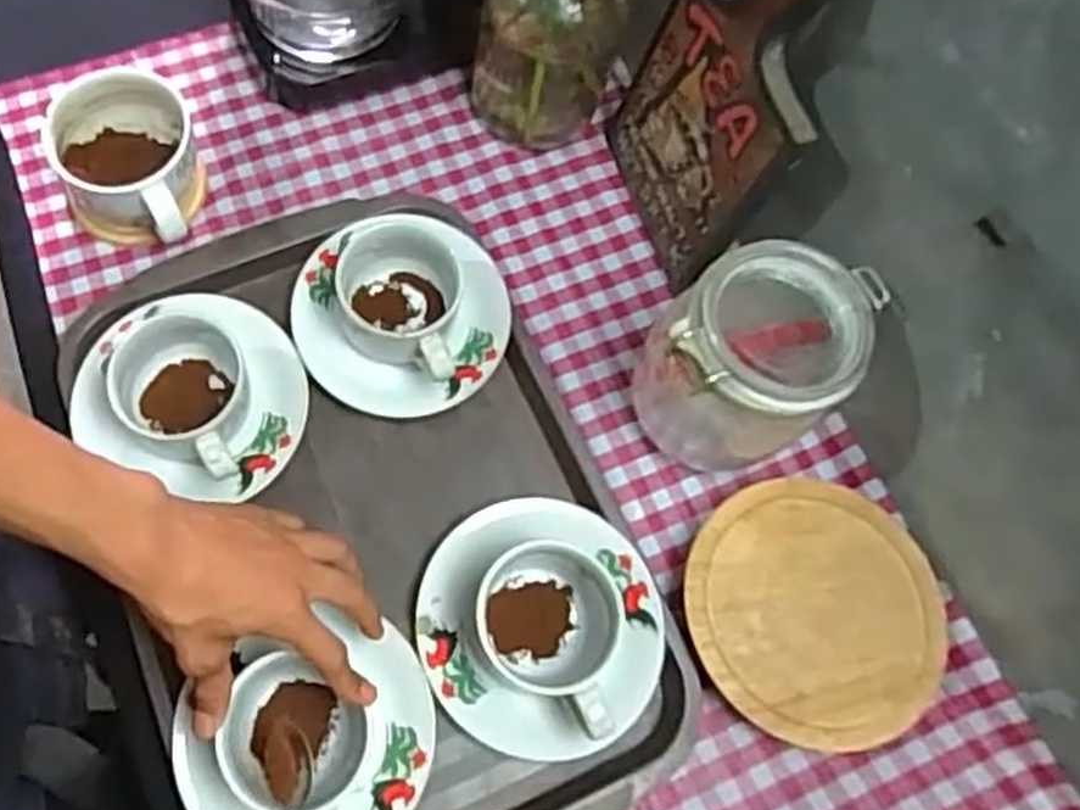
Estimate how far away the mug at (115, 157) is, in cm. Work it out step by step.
Edge pixels: (125, 66), (125, 248)
Real size ~ 12.8 cm
Size in the image = 248 - 66 = 182 px
Focal length ~ 950 px
Distance from the camera = focal length * real size / size in the image = 950 * 12.8 / 182 = 66.8 cm
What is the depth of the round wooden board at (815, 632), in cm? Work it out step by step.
Edge pixels: (815, 478), (815, 753)
Real size ~ 16.8 cm
Size in the image = 753 - 478 = 275 px
Distance from the camera = focal length * real size / size in the image = 950 * 16.8 / 275 = 58.0 cm
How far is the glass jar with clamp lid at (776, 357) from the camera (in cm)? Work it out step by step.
Edge pixels: (672, 462), (871, 271)
Real size ~ 17.1 cm
Size in the image = sqrt((871 - 672)**2 + (462 - 271)**2) = 276 px
Distance from the camera = focal length * real size / size in the image = 950 * 17.1 / 276 = 58.9 cm
